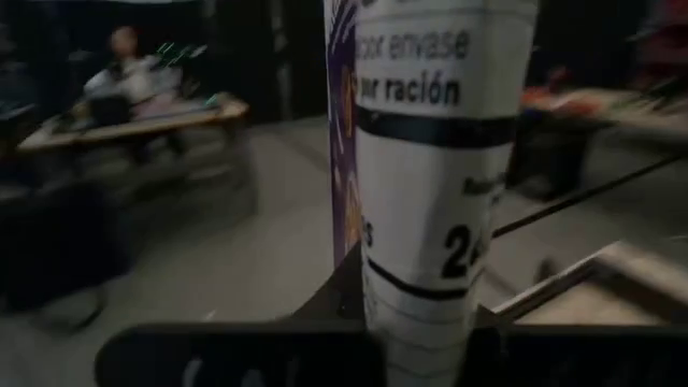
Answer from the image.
Question: Checking: how far is the table at [140, 126] from my camera right now (metres)? Digits only.
Answer: 2.0

Question: How far is the spot at pixel [130, 248] from me, looking through this camera (metres)? Digits only.
Answer: 2.4

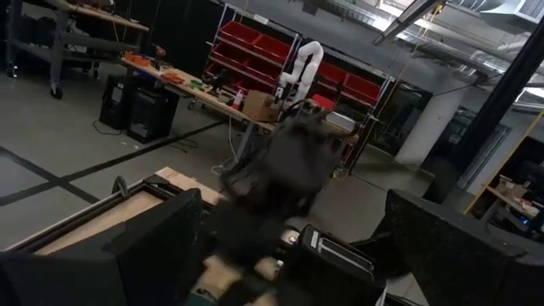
Question: Checking: how far is the cluttered workbench at [178, 81] from my camera right now (metres)? Digits only.
Answer: 3.0

Question: How far is the spot at pixel [211, 244] from me, looking through this camera (metres)? Digits only.
Answer: 0.3

